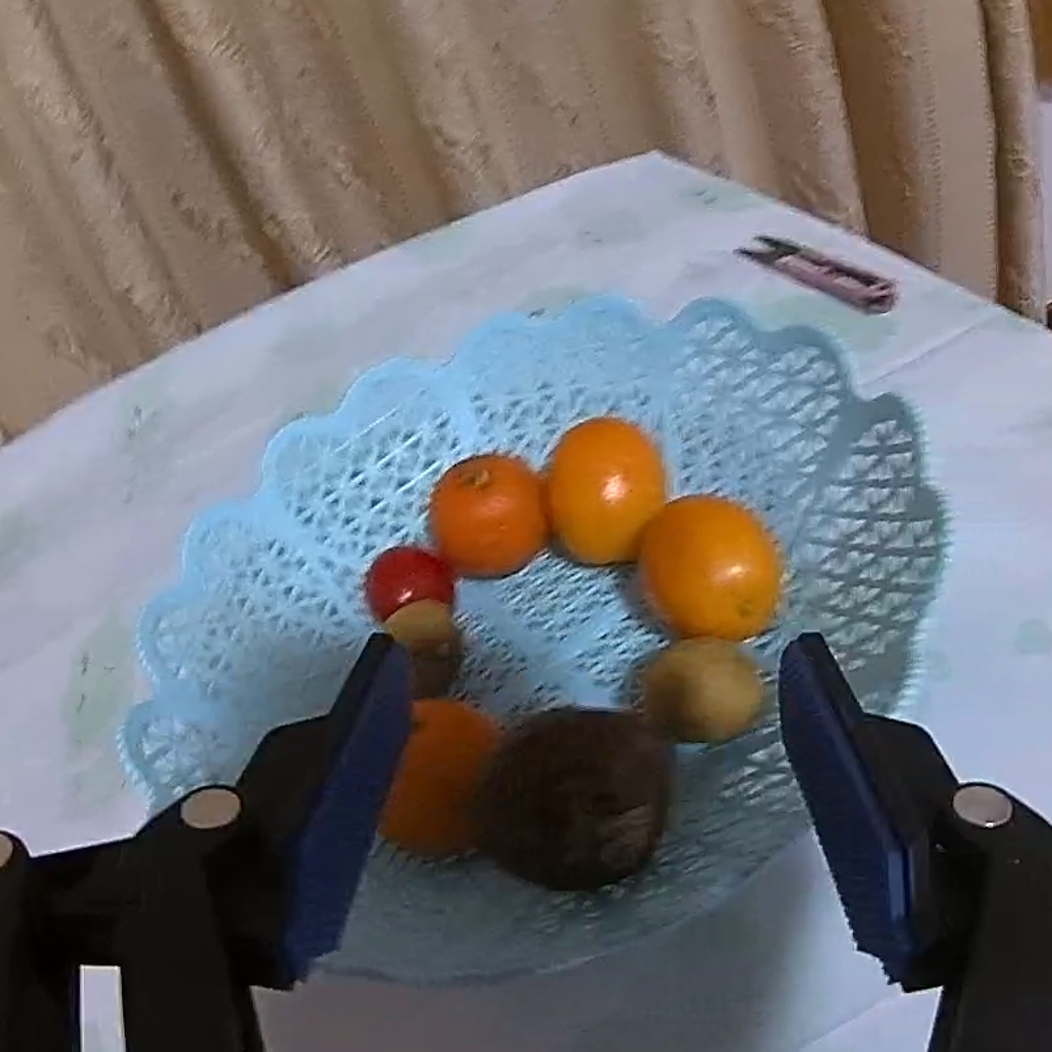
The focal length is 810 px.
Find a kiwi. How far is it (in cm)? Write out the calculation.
Location: (702, 688)
Opposite edges: (702, 638), (702, 742)
Span in pixels = 742 - 638 = 104 px
Real span ≈ 2.4 cm
Distance from the camera = focal length × real span / span in pixels = 810 × 2.4 / 104 = 18.7 cm
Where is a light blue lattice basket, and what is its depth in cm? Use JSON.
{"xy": [252, 641], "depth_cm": 22.3}
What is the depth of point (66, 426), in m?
0.44
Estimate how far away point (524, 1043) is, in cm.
14.0
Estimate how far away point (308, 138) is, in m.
0.68
